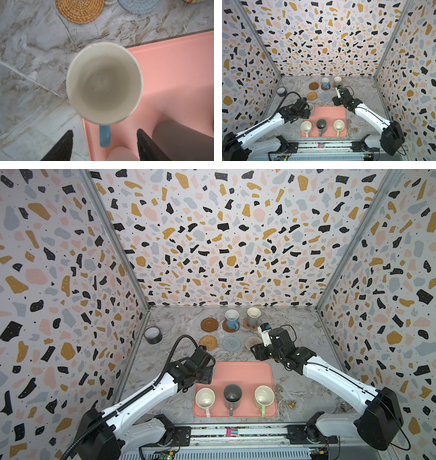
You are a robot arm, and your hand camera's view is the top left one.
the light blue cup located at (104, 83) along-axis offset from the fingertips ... 4.5 inches
